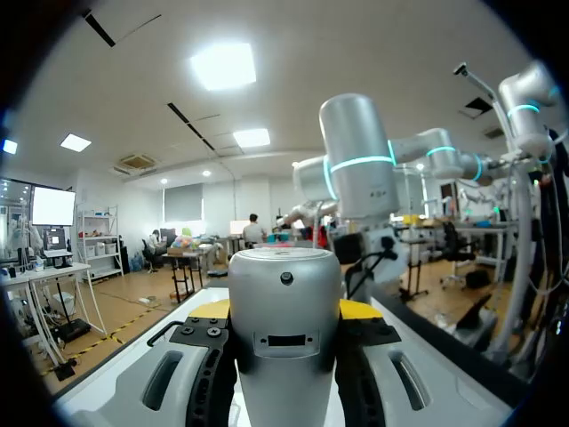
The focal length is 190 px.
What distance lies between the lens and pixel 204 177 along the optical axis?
460.5cm

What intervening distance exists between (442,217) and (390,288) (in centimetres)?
339.0

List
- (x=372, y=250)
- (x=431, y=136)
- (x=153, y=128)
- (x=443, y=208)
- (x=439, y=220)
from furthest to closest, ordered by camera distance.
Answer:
(x=443, y=208) > (x=439, y=220) > (x=153, y=128) > (x=431, y=136) > (x=372, y=250)

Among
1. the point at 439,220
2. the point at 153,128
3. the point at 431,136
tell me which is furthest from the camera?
the point at 439,220

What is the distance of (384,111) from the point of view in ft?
7.642

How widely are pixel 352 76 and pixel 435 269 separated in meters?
3.321

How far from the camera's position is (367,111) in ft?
0.735

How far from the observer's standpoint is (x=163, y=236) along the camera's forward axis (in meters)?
4.324

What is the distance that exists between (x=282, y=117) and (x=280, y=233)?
71.89 inches

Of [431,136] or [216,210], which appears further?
[216,210]

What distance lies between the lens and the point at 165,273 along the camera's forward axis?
3671 millimetres

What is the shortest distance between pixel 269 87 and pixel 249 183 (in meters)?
3.106

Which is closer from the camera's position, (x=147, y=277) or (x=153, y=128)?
(x=153, y=128)

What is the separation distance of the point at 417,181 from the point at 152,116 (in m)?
5.862

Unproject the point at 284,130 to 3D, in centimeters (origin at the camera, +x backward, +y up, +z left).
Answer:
(-304.4, 157.2, 7.1)

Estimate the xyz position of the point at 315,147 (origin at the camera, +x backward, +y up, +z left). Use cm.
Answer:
(-382.4, 156.7, -56.3)

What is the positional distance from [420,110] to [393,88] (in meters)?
0.830

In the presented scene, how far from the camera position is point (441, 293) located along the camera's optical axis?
5.481 ft

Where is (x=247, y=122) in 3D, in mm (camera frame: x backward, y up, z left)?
(-2642, 1541, 652)

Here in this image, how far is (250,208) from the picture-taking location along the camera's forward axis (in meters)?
4.737

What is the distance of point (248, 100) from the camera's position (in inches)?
81.71

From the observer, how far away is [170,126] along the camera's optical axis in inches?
87.99

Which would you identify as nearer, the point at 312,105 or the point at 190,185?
the point at 312,105
